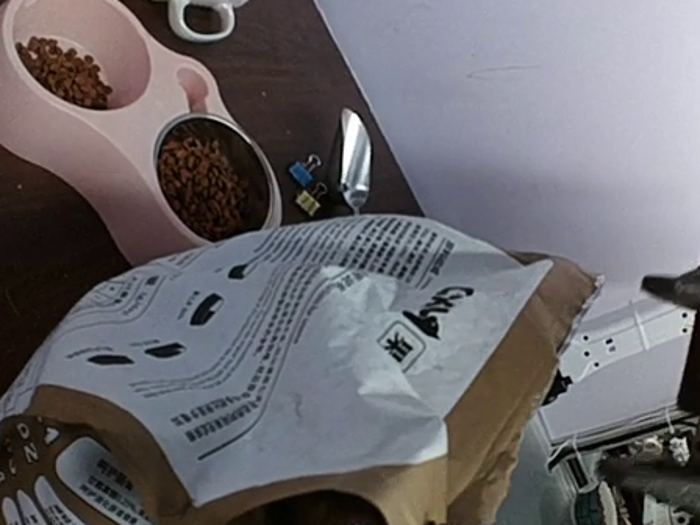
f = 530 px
[INFO] pixel column 285, row 189 distance to camera: 55.4 cm.
[INFO] nearer to lens (pixel column 658, row 522 / pixel column 482, row 85): Pixel column 482, row 85.
[INFO] pixel column 75, row 192 z distance from camera: 35.2 cm.
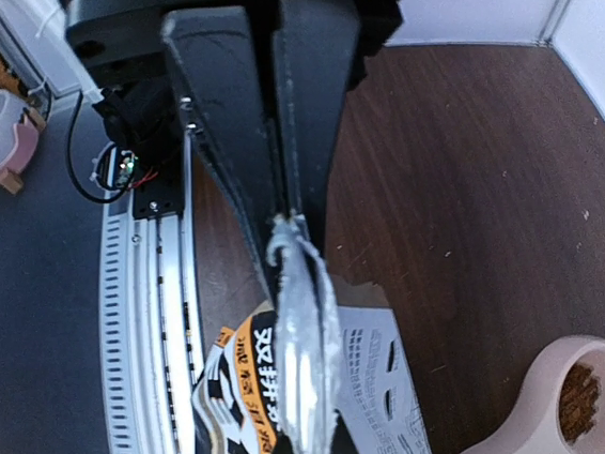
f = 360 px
[INFO] pixel column 545, row 382 distance to camera: 29.3 cm.
[INFO] nearer to lens (pixel column 559, row 299 / pixel column 158, row 178): Pixel column 559, row 299.
[INFO] pixel column 340, row 139 z distance from camera: 46.8 cm.
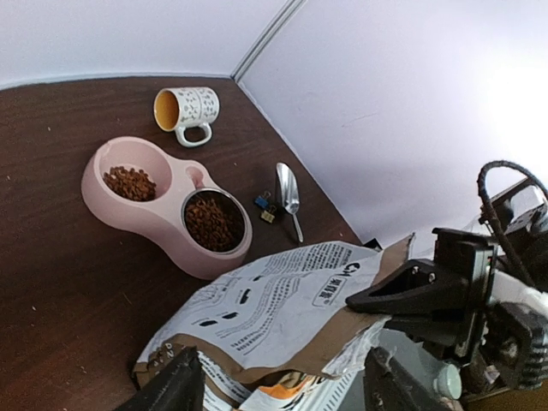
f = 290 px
[INFO] pixel column 490, row 119 distance to camera: 56.8 cm.
[INFO] nearer to lens (pixel column 331, row 270 / pixel column 516, row 350): Pixel column 516, row 350.
[INFO] pixel column 181, row 95 z distance from camera: 50.2 cm.
